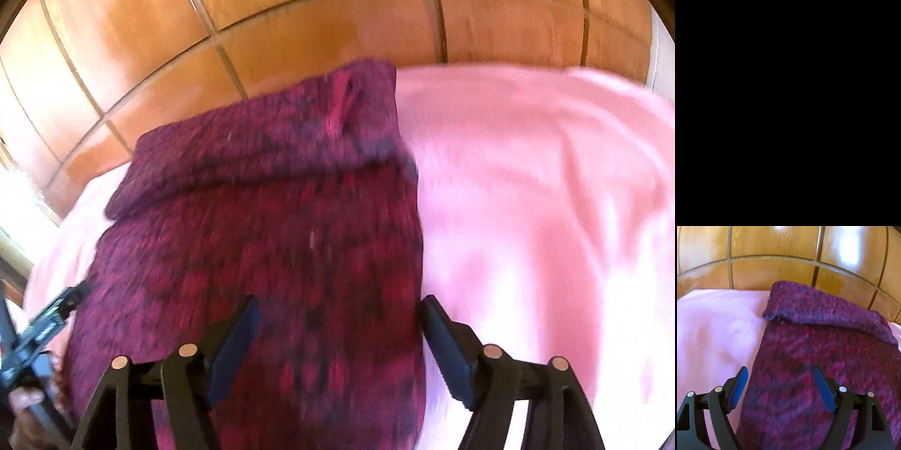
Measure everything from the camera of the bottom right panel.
pixel (831, 267) depth from viewpoint: 38.1 cm
the pink bed sheet at (694, 338) z distance from camera: 16.9 cm
3D dist the pink bed sheet at (694, 338) to the wooden headboard at (763, 272): 37.9 cm
larger camera distance pixel (721, 377) or the wooden headboard at (763, 272): The wooden headboard at (763, 272)
pixel (820, 323) z distance from camera: 21.5 cm
pixel (739, 404) farther than pixel (847, 405) by: 5.4 cm
